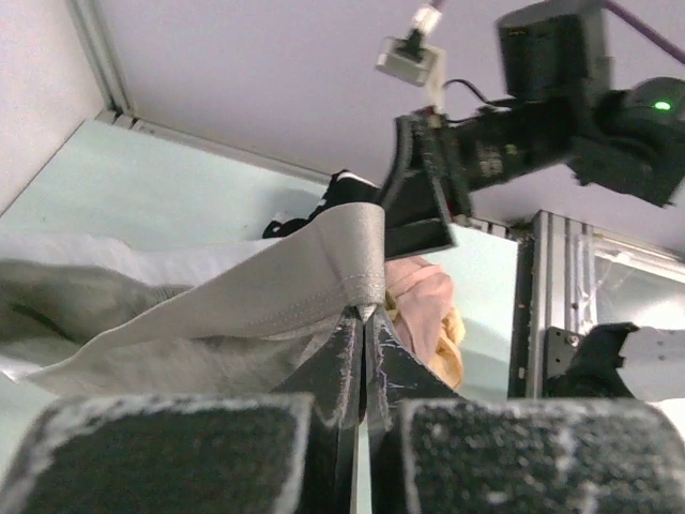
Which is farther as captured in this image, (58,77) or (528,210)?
(528,210)

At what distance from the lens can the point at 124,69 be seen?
73.0 cm

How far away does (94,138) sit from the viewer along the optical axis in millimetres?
718

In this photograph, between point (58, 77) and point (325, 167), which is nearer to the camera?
point (58, 77)

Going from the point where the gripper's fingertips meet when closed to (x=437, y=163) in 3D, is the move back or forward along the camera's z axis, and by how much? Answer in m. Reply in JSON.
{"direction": "forward", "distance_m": 0.179}

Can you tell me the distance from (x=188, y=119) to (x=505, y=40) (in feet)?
1.962

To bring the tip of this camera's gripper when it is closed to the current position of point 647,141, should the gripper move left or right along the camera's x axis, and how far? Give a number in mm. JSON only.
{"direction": "right", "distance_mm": 193}

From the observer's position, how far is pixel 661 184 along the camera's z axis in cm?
29.4

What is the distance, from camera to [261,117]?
734mm

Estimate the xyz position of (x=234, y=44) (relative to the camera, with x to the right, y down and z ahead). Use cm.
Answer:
(-14.6, -29.1, 63.8)

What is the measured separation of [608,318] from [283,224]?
1.624 ft

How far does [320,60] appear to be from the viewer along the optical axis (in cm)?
62.3

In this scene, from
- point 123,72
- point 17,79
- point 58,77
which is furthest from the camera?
point 123,72

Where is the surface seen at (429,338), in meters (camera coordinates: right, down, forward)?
(0.104, 0.097, 0.540)

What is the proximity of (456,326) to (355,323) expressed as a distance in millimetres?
499

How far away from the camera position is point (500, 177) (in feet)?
1.157

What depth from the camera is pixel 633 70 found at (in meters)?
0.513

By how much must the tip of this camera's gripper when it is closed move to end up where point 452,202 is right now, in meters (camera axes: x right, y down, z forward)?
(0.077, -0.061, 0.202)

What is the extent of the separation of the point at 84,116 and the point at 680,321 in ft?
3.171

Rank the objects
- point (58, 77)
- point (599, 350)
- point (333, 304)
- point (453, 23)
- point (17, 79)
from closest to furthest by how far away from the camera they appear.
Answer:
point (333, 304) < point (599, 350) < point (453, 23) < point (17, 79) < point (58, 77)

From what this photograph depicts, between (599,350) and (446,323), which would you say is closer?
(599,350)

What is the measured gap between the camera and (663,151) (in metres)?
0.283

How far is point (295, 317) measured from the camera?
15.7 cm

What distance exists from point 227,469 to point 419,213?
0.320 meters

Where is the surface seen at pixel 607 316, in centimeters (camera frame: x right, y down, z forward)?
(39.3, 8.8, 65.6)

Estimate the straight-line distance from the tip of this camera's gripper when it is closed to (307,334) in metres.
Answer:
0.023

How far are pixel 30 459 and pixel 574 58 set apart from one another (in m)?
0.350
